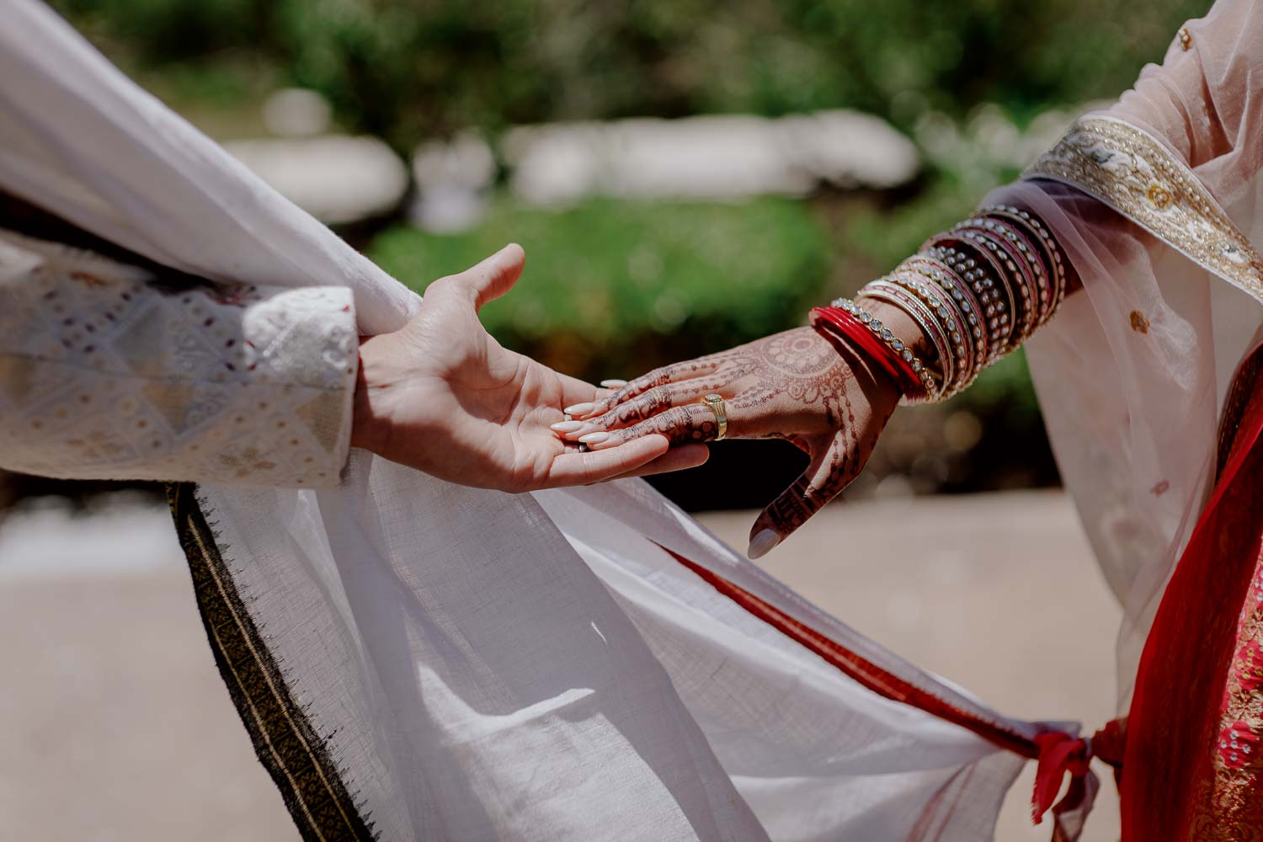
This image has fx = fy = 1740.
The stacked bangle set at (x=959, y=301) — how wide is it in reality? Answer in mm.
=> 60 mm
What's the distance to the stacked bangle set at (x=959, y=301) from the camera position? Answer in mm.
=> 764 mm
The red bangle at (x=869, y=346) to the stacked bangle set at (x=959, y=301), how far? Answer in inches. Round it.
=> 2 in
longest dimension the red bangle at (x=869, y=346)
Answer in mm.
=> 61 mm
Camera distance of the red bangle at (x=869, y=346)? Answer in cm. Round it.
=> 76 cm
